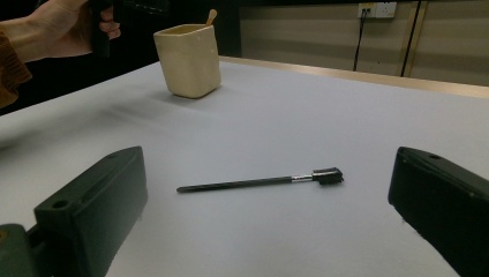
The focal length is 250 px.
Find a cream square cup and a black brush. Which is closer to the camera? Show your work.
Cream square cup: pixel (186, 44), depth ≈ 38.6 cm
Black brush: pixel (328, 176), depth ≈ 23.9 cm
Comparison: 23.9 < 38.6
Closer: black brush
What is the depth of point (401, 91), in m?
0.382
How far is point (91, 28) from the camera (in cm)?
39.0
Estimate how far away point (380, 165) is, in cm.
25.2
